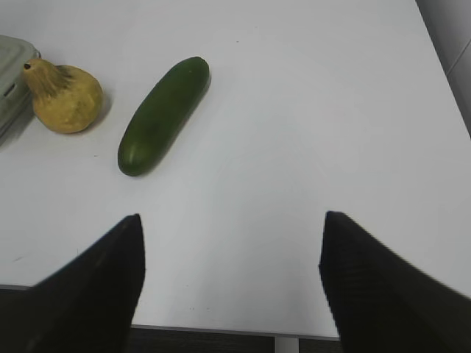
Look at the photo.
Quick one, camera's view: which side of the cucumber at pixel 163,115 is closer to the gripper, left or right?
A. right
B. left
A
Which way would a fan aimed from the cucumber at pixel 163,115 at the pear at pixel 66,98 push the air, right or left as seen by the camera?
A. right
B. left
B
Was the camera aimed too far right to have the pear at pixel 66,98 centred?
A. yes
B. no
A
